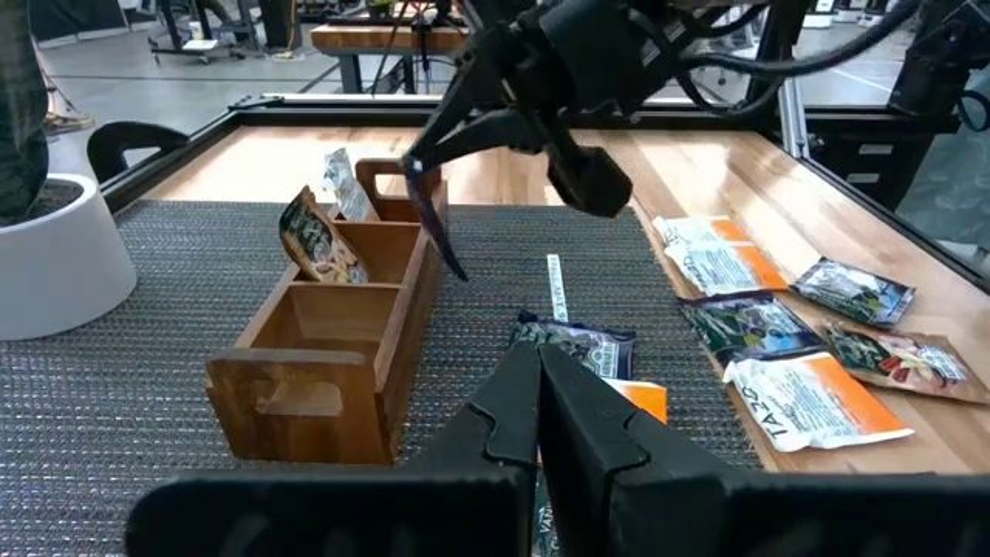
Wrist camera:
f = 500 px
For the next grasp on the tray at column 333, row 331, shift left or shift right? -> Left
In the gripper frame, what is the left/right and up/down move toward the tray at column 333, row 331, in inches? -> 4.4 in to the left; 3.0 in down
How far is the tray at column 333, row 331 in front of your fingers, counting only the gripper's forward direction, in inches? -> ~7.1 in
